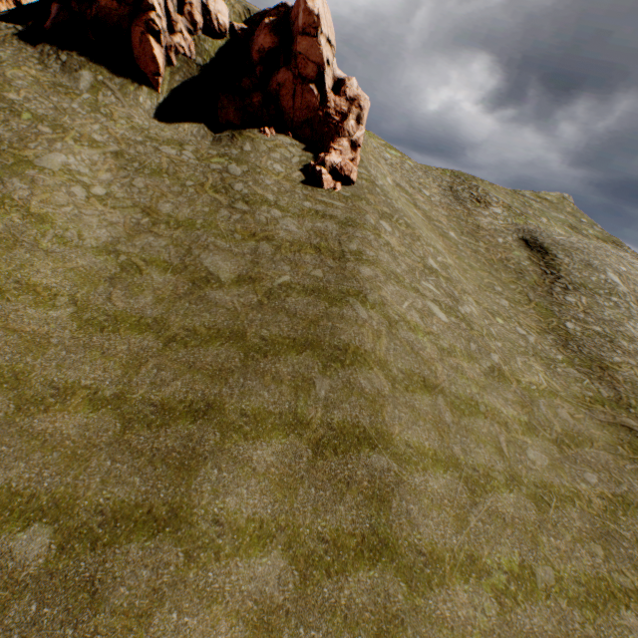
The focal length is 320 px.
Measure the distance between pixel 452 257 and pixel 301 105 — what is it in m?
16.1

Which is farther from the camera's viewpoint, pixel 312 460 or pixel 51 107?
pixel 51 107

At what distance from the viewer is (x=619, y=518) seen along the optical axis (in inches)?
498

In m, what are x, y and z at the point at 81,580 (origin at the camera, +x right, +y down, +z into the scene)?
(-5.53, 6.09, 7.42)

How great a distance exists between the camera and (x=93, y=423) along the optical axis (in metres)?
9.77

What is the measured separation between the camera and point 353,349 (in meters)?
13.1

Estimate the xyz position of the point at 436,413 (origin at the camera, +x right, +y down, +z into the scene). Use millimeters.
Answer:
(4882, 3927, 13297)

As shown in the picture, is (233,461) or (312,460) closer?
(233,461)

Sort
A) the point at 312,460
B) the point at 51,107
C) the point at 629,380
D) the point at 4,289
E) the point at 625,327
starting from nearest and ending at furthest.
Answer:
the point at 312,460 < the point at 4,289 < the point at 51,107 < the point at 629,380 < the point at 625,327

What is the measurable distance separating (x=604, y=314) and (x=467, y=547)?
985 inches

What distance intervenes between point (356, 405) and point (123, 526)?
7.68 meters

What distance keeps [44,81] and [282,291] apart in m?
18.6

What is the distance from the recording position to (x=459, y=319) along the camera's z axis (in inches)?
739

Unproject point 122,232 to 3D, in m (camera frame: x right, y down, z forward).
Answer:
(-9.11, -3.99, 14.76)

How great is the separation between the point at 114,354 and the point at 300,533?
8.63m

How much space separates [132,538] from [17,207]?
13.5 m

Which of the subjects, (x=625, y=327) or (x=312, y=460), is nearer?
(x=312, y=460)

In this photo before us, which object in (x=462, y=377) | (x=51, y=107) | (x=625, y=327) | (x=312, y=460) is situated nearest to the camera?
(x=312, y=460)

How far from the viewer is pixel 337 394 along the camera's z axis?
11.9 meters

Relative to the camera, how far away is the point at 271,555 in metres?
8.59

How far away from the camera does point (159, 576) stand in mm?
7629

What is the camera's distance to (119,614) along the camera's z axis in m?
7.13

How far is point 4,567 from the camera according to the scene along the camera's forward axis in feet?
24.2
